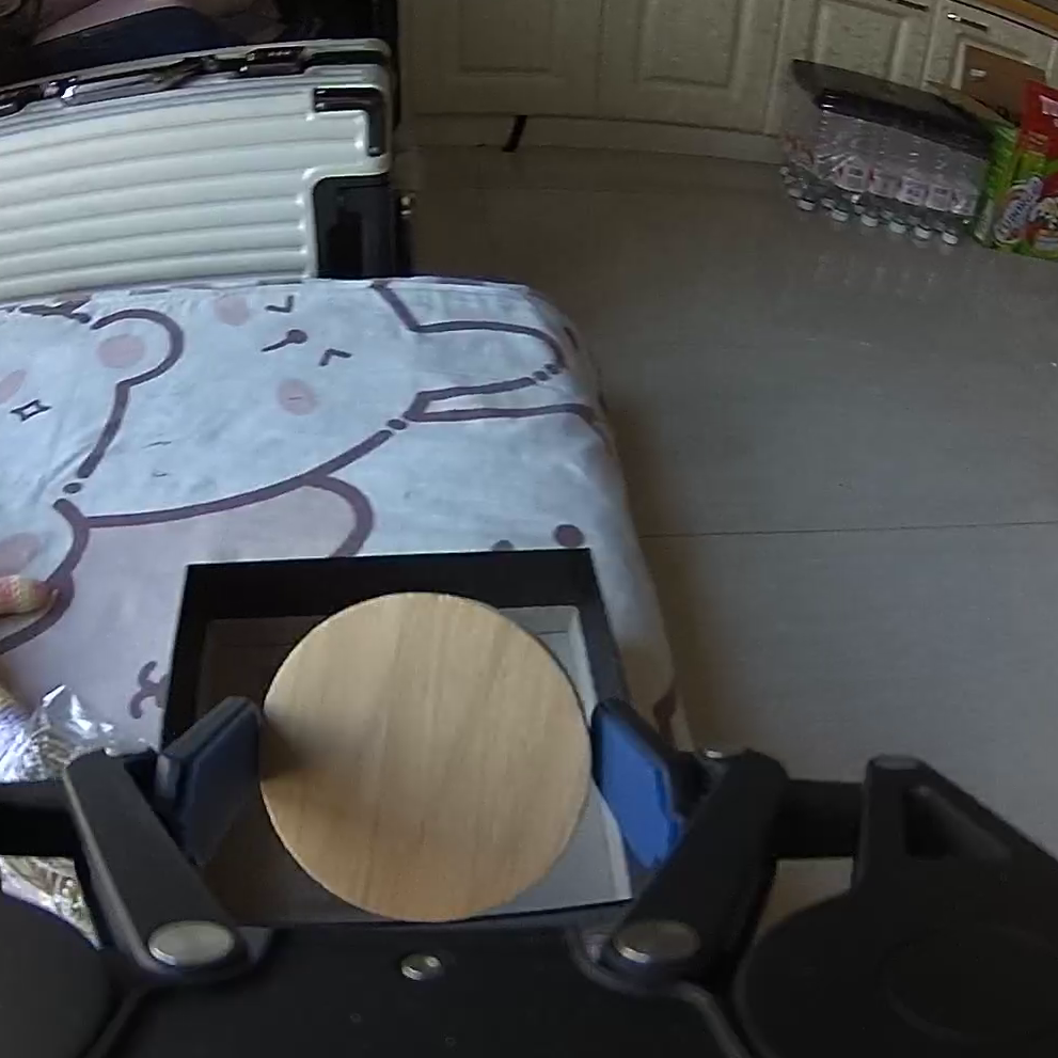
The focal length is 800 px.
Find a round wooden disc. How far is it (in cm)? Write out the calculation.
Position in the image: (428, 754)
Endpoints: (263, 757), (588, 757)
Apparent size = 588 - 263 = 325 px
Physical size ~ 5.1 cm
Depth = focal length * physical size / apparent size = 800 * 5.1 / 325 = 12.6 cm
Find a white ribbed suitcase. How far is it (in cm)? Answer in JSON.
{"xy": [245, 160], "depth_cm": 55.9}
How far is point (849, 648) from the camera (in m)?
0.56
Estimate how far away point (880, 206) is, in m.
1.15
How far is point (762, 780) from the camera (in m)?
0.08
